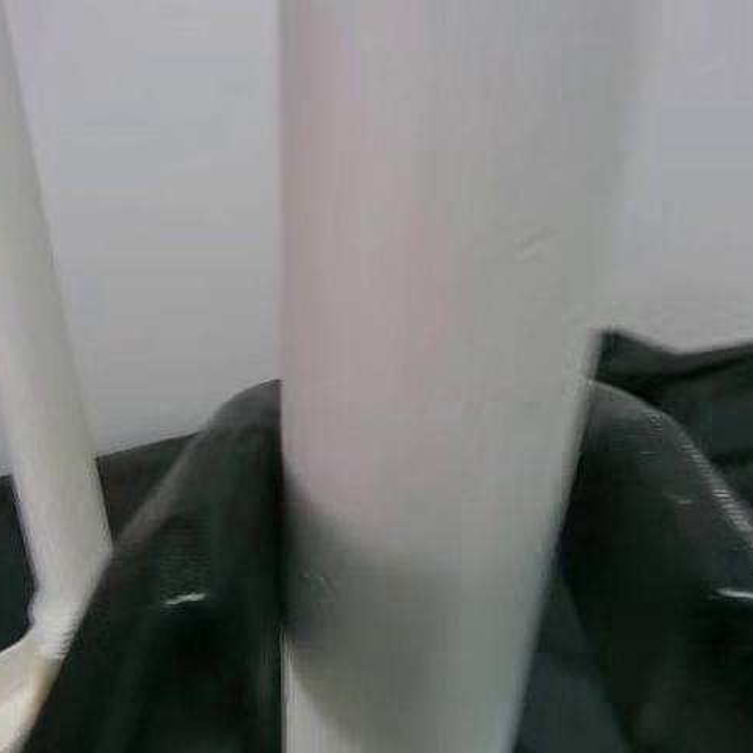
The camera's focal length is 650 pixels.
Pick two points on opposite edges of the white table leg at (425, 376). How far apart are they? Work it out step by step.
Physical size ≈ 3.3 cm
Endpoints: (283, 376), (587, 376)
Size in pixels = 587 - 283 = 304 px
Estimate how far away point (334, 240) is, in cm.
6.1
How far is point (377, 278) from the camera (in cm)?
5.9
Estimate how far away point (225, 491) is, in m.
0.065
